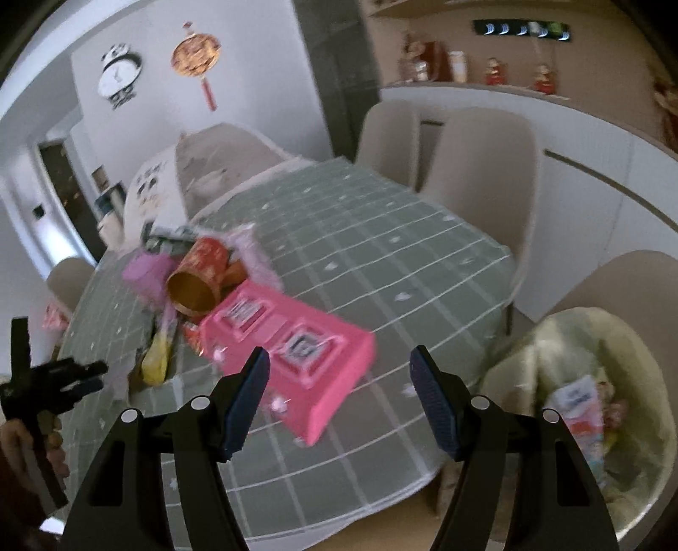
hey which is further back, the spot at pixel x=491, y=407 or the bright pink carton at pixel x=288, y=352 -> bright pink carton at pixel x=288, y=352
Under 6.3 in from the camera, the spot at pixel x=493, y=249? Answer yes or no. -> No.
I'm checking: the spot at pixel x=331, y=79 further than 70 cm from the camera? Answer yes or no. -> Yes.
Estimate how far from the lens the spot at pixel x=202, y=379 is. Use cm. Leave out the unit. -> 24.6
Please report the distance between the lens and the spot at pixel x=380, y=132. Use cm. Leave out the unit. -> 102.2
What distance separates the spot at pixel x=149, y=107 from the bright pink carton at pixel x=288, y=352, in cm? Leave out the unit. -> 211.2
